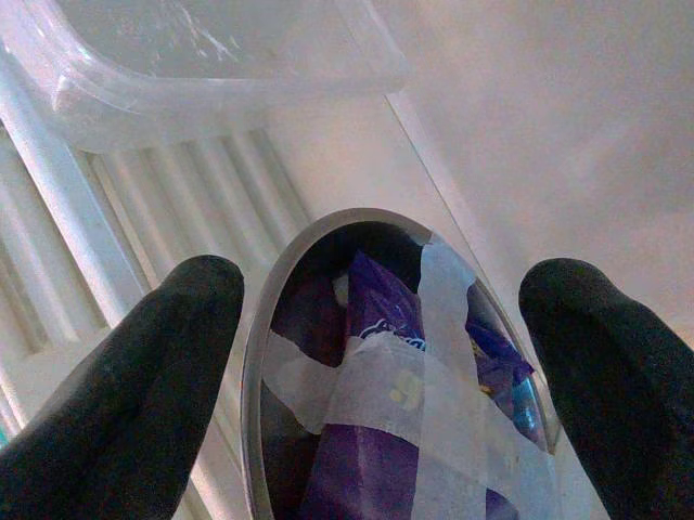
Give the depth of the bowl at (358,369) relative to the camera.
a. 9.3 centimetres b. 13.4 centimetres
b

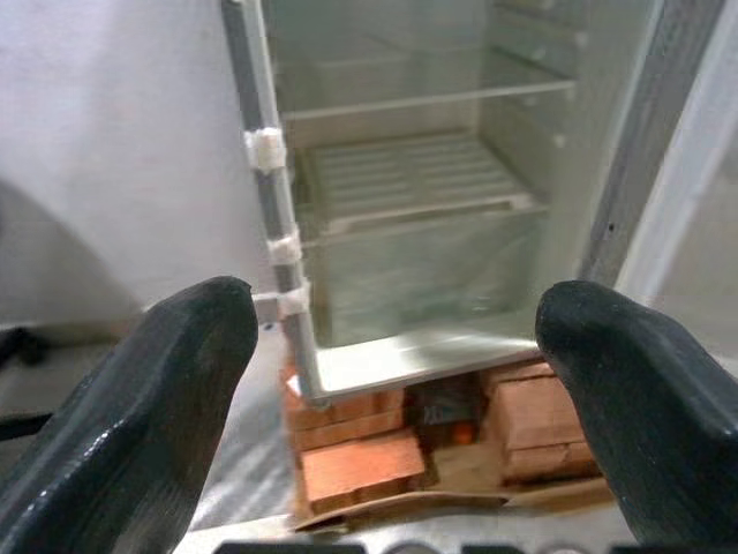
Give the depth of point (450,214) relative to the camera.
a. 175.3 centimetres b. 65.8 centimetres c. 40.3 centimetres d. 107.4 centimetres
b

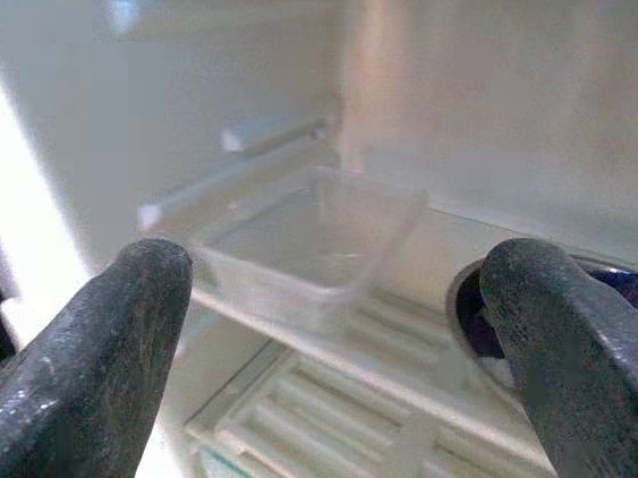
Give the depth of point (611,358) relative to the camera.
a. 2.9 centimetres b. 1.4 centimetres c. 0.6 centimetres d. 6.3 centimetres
d

